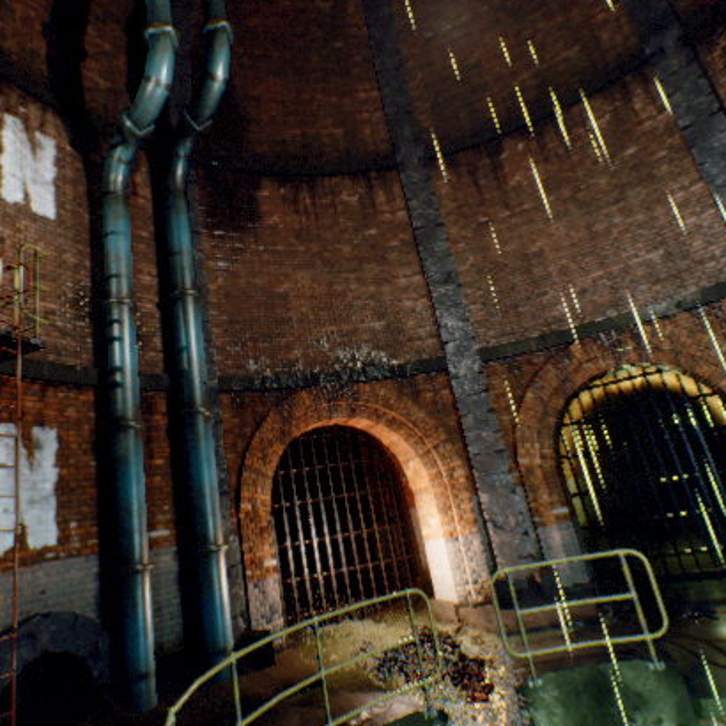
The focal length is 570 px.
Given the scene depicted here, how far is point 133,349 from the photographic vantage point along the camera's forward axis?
28.5ft

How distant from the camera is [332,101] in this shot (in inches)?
525

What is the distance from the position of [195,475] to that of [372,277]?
5832 mm

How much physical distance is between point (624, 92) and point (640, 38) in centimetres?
105

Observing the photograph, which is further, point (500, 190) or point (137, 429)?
point (500, 190)

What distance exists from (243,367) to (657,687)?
7657mm

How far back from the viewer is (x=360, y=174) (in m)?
13.2

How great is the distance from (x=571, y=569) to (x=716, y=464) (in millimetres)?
15838

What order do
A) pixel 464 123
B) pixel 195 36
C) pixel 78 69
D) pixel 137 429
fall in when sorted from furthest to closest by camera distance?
1. pixel 464 123
2. pixel 195 36
3. pixel 78 69
4. pixel 137 429

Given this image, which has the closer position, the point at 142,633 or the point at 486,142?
the point at 142,633

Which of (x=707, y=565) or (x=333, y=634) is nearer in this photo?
(x=333, y=634)

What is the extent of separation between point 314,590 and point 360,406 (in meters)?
10.9

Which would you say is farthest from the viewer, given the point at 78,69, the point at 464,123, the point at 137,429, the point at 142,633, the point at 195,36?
the point at 464,123

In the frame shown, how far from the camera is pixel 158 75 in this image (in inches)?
333

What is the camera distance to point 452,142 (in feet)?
43.1

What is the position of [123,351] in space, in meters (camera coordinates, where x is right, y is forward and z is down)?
(-3.77, 8.55, -0.19)

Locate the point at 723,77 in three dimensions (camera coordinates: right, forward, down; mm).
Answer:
(6524, 10564, -5260)

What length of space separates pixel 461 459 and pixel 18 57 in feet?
35.6

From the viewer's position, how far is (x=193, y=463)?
9063mm

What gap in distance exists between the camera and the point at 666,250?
11.2m

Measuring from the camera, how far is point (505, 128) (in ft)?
42.2

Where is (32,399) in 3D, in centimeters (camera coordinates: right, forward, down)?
(-465, 763, 50)

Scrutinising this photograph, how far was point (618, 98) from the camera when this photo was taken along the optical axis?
11.8 m
